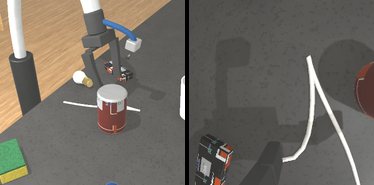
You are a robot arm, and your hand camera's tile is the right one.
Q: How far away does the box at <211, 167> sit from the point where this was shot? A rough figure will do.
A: Estimated at 7 inches.
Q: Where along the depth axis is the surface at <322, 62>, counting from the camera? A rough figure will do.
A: 7 inches, roughly.
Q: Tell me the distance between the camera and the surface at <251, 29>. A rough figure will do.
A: It's 7 inches away.
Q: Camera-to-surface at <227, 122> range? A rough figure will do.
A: 8 inches, roughly.
